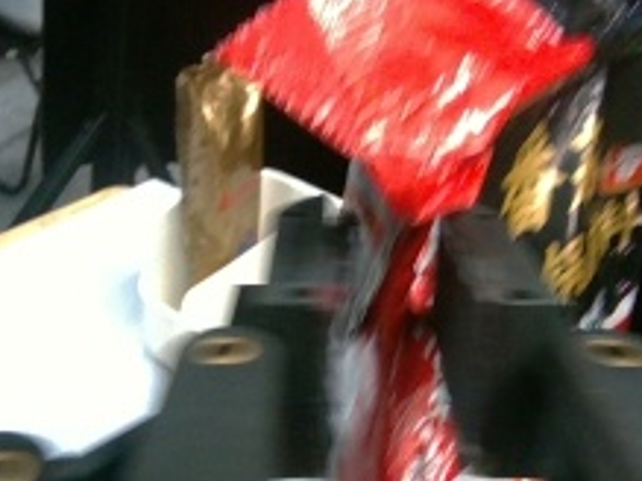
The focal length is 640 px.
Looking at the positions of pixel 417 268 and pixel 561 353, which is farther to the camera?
pixel 417 268

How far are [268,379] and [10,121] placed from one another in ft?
7.275

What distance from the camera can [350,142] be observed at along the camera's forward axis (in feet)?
0.318

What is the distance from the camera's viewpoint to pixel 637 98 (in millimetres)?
156

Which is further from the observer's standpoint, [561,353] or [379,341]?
[379,341]

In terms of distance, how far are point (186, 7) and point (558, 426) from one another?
128.6 centimetres

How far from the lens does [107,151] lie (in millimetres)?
1445

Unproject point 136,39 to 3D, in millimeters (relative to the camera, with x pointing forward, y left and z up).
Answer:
(1300, 379, 412)

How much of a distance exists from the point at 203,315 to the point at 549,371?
330mm

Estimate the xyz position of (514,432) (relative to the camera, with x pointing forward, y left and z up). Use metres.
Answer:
(0.082, -0.025, -0.025)

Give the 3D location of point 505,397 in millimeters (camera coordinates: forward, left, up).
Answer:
(80, -23, -20)

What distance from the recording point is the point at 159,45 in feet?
4.244

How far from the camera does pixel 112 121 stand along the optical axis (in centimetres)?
139.8

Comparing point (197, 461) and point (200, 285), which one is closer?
point (197, 461)

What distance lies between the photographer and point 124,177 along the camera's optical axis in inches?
58.08

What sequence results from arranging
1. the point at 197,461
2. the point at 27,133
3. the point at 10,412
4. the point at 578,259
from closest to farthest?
the point at 197,461 < the point at 578,259 < the point at 10,412 < the point at 27,133

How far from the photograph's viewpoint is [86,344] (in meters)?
0.410

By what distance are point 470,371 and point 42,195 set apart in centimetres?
145.5

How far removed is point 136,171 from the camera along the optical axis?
4.812ft

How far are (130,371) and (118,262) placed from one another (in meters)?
0.118

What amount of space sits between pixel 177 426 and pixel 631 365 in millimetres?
48

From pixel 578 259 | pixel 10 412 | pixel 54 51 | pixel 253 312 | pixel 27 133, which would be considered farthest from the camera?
pixel 27 133

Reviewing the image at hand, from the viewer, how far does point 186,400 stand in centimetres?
6.4
